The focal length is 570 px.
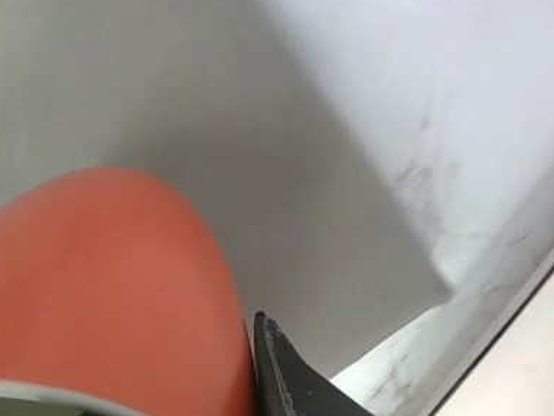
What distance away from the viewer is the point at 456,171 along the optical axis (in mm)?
224

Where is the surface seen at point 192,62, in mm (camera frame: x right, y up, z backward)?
(-28, 48, -190)

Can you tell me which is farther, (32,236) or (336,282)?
(336,282)

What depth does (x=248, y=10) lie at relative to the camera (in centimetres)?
19.6

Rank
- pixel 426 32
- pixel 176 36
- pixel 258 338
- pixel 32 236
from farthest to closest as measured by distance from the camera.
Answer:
pixel 426 32, pixel 176 36, pixel 258 338, pixel 32 236

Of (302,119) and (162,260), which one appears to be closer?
(162,260)

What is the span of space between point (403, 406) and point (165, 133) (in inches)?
6.15

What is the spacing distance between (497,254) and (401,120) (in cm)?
6.9

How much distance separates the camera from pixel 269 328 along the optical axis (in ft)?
0.425

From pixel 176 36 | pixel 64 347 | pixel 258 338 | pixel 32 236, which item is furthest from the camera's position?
pixel 176 36

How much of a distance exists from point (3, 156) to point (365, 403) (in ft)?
0.583

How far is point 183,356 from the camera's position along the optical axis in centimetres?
9.0

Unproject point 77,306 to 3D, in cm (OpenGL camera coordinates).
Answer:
(-3.1, -1.5, -8.5)

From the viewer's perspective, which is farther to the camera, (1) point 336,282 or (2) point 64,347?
(1) point 336,282

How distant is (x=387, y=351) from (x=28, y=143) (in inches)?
6.46

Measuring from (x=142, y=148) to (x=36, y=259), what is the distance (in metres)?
0.105

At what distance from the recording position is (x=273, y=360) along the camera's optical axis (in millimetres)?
107

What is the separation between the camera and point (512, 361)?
0.812 ft

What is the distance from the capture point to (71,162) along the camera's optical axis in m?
0.194

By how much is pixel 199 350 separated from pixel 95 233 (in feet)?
0.101

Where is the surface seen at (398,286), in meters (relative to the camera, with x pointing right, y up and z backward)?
(0.049, -0.032, -0.232)

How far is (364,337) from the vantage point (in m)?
0.236

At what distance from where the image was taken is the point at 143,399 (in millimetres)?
76
